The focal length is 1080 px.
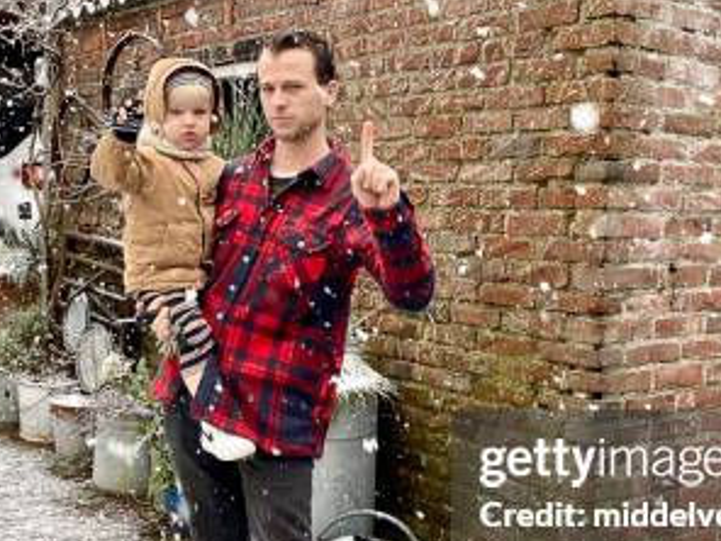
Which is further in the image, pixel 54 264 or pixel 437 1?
pixel 54 264

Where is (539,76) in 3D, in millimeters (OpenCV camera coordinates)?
(646, -700, 3960)

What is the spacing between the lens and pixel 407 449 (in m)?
4.64

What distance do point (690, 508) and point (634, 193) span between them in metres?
1.25

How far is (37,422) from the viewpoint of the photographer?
7180 millimetres

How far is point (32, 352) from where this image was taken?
7.95m

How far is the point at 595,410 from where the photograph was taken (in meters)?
3.77

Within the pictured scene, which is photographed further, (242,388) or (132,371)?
(132,371)

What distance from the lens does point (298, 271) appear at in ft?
9.59

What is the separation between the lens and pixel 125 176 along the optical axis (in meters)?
3.02

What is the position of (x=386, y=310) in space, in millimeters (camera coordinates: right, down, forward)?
(112, 179, 4799)

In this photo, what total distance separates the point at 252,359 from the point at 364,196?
65 centimetres

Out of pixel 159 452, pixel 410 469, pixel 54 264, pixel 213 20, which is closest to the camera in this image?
pixel 410 469

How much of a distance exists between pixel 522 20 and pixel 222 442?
203 cm

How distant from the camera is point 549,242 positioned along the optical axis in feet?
12.8

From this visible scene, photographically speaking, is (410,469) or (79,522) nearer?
(410,469)

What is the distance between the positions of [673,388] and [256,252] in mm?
1804

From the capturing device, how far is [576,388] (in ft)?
12.5

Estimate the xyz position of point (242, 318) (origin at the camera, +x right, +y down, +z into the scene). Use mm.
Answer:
(-329, 132, 2995)

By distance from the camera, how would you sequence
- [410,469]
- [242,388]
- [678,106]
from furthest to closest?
[410,469], [678,106], [242,388]

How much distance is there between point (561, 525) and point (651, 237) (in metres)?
1.08

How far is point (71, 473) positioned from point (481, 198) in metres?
3.53

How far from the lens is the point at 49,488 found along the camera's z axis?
6.22m
